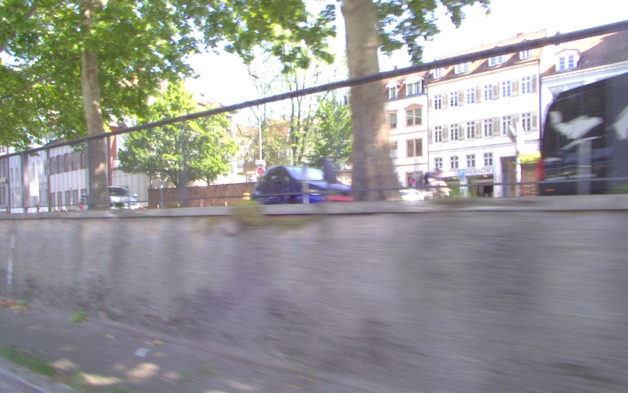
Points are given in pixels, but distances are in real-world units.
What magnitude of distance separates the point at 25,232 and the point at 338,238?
18.7 ft

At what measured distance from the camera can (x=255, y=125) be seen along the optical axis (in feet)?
12.9

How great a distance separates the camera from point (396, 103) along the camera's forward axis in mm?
3127

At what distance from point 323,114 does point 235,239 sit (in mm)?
1436

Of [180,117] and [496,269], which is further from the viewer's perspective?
[180,117]

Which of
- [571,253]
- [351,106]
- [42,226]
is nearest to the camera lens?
[571,253]

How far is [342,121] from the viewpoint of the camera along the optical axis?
11.2ft

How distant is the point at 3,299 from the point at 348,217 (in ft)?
21.5

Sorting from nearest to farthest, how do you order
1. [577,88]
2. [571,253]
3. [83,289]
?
[571,253], [577,88], [83,289]

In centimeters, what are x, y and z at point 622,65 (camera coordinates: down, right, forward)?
(-74, 182, 235)

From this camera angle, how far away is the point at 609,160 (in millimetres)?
7519

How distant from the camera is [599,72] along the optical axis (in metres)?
2.45

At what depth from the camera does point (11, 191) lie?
274 inches

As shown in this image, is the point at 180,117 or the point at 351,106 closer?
the point at 351,106

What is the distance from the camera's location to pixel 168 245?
14.4ft

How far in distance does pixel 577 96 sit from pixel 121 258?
4865 millimetres

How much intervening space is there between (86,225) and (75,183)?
2.74ft

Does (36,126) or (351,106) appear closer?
(351,106)

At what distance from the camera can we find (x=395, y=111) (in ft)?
10.2

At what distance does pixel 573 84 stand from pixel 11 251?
7.91 m

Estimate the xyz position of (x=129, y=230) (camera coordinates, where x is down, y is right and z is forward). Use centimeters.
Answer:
(40, -223, 484)

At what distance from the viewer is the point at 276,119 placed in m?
3.77

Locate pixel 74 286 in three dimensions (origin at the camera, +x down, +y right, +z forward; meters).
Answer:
(1.19, -3.29, 5.46)
